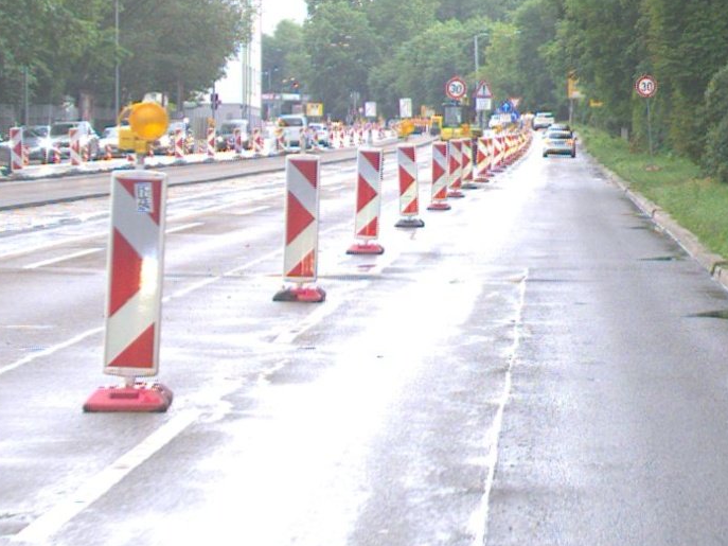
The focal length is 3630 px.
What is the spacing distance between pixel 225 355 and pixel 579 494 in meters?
8.68

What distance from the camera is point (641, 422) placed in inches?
725

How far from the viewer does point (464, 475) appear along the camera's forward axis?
1552cm

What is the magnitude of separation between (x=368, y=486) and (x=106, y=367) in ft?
22.5

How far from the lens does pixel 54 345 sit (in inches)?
953

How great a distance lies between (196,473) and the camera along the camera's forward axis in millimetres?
15785

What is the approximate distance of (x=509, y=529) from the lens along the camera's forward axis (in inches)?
534

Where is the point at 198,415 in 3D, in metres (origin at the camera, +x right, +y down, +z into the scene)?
(-0.88, 0.75, 19.42)

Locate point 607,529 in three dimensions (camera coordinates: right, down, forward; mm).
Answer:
(918, 960, 13700)

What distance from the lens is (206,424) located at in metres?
18.1

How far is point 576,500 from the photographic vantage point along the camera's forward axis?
14.8 meters

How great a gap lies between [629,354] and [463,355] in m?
1.10

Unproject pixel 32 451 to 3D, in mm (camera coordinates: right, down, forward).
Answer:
(-1507, 807, 16735)

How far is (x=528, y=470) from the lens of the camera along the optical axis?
15.9 m

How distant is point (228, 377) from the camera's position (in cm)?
2145
